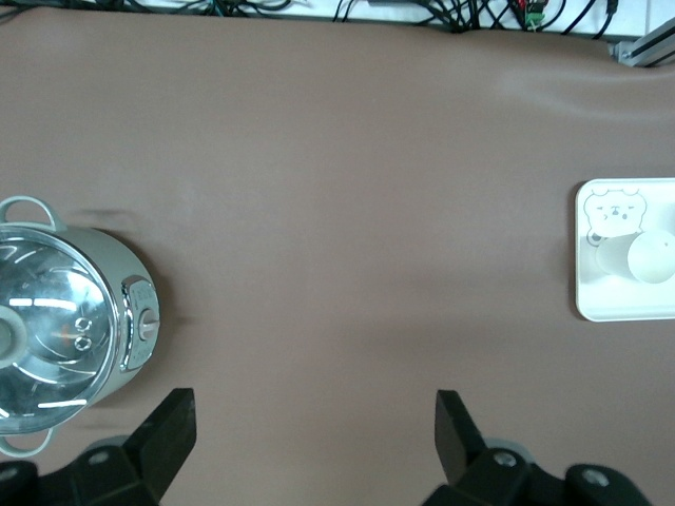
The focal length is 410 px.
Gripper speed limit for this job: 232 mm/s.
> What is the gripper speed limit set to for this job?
The gripper speed limit is 232 mm/s.
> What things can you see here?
I can see an electric pot with a clear lid, a white tray, a white cup, black gripper parts, a metal bar and a bundle of cables.
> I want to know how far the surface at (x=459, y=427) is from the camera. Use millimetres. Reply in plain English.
It's roughly 122mm from the lens.
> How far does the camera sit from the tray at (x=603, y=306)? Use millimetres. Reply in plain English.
Its depth is about 637mm.
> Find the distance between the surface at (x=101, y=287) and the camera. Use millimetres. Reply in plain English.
Somewhere near 474mm.
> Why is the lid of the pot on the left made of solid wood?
The pot's lid isn't wood; it is clear and see-through.
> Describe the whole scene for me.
A brownish tabletop is seen from above, with a pale electric pot with a clear lid on the left and a white tray holding a white cup on the right. Two black gripper parts reach in from the bottom edge. Dark cables run along the top of the view.
